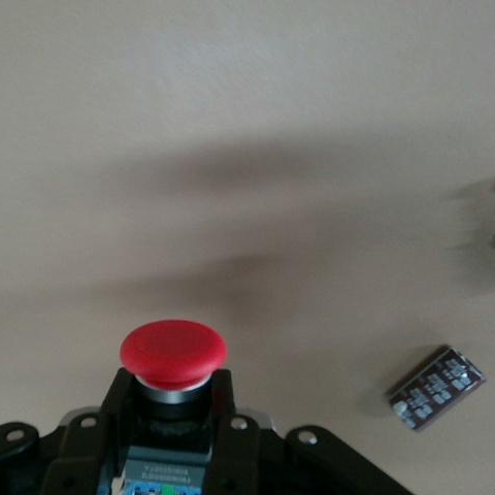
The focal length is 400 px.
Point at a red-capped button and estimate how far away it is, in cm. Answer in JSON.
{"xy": [173, 355], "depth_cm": 14.0}
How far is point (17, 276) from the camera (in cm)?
30.6
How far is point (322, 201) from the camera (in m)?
0.268
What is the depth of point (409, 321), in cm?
28.9
